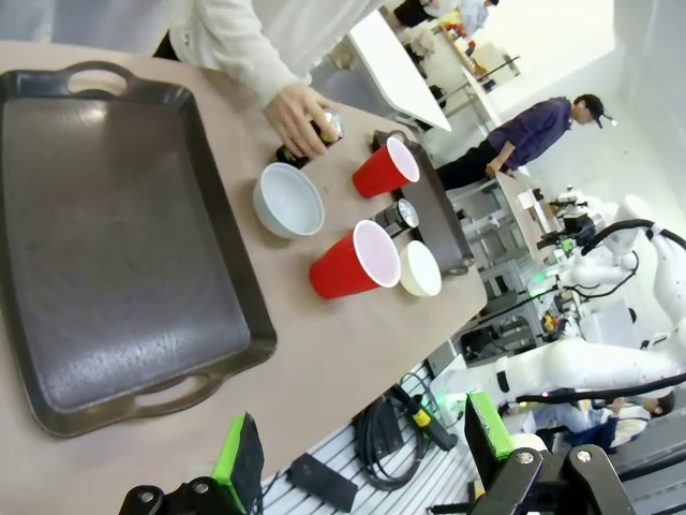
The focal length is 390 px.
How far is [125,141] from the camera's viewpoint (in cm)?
39.8

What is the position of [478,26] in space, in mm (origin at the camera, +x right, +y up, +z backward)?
(1529, 2663, -3623)

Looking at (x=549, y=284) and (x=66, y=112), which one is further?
(x=549, y=284)

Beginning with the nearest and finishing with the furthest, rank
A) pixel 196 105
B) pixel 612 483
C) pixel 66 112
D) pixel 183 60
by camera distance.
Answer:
1. pixel 612 483
2. pixel 66 112
3. pixel 196 105
4. pixel 183 60

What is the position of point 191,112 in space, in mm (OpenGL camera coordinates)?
(-206, 206, -476)

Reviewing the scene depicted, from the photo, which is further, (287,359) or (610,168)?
(610,168)

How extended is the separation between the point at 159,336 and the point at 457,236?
900mm

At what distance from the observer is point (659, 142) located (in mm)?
3312

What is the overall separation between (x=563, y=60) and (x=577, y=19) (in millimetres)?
544

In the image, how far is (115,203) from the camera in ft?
1.198

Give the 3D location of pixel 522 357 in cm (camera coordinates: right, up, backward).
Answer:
(46.1, -24.1, -90.4)

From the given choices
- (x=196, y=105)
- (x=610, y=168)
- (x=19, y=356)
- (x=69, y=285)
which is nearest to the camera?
(x=19, y=356)

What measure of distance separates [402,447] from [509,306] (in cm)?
189.6

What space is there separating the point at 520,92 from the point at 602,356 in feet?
12.551

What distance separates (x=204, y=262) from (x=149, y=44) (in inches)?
67.93

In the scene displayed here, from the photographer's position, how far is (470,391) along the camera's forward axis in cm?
94.0

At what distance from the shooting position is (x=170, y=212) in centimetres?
41.7

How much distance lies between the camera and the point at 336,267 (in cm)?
51.5

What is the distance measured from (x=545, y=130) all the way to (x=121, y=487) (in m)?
2.781

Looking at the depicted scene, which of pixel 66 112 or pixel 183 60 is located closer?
pixel 66 112

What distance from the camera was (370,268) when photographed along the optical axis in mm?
509

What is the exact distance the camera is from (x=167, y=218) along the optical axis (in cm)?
41.2

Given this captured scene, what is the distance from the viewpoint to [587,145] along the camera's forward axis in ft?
13.757
